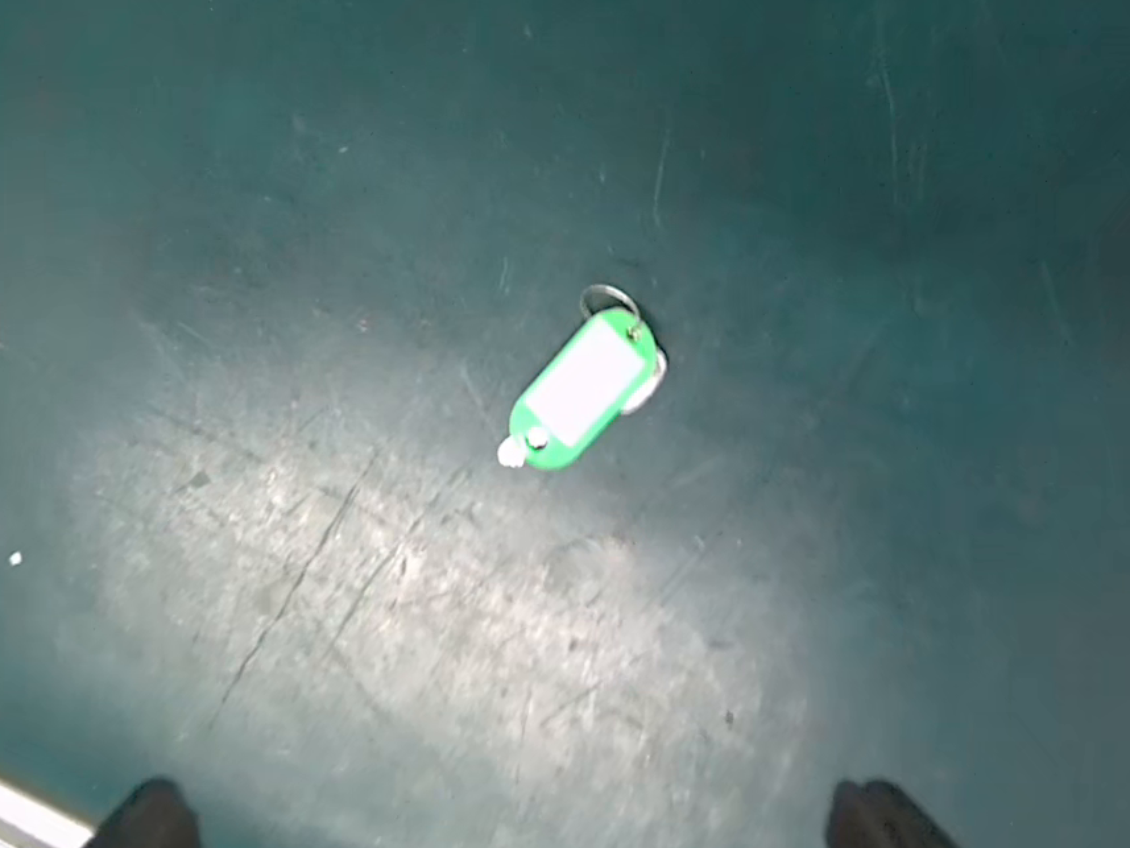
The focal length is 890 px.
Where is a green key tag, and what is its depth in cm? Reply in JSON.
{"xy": [604, 375], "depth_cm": 24.9}
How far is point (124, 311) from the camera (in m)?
0.277
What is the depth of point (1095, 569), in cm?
23.1
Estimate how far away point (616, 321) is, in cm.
24.7
